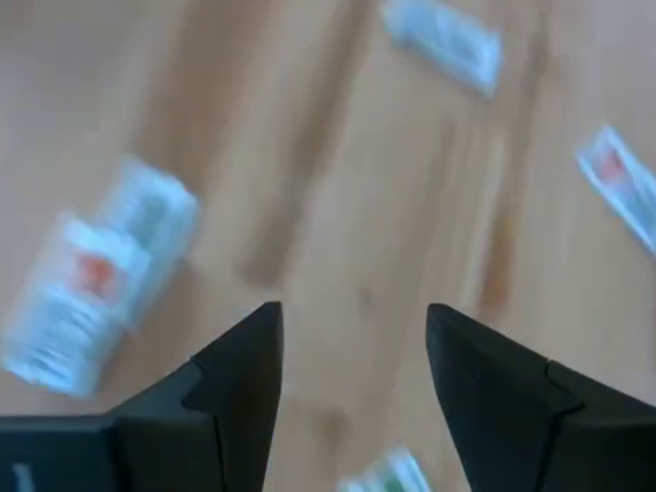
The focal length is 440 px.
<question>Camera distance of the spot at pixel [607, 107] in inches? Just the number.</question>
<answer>9.9</answer>
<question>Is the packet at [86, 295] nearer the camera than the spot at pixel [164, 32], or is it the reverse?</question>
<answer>packet at [86, 295]</answer>
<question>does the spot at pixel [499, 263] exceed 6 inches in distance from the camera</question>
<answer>yes</answer>
